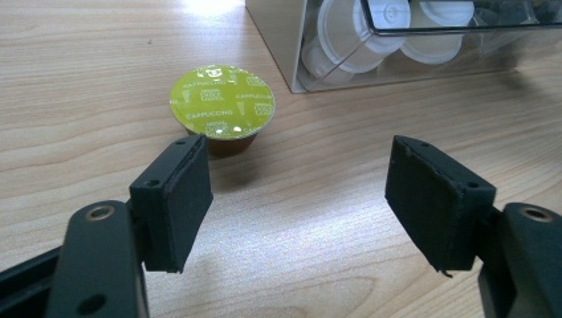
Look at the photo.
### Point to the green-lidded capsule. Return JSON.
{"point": [222, 102]}

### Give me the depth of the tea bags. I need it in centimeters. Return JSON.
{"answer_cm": null}

